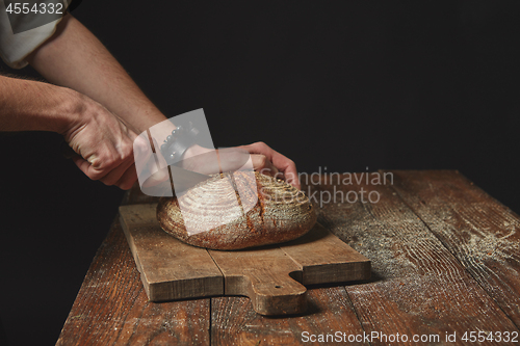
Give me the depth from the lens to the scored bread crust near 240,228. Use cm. It's about 103.0 cm away.
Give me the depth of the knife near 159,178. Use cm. It's about 106.3 cm away.
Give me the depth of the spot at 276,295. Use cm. It's about 86.7 cm away.
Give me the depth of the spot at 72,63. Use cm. It's about 120.5 cm away.
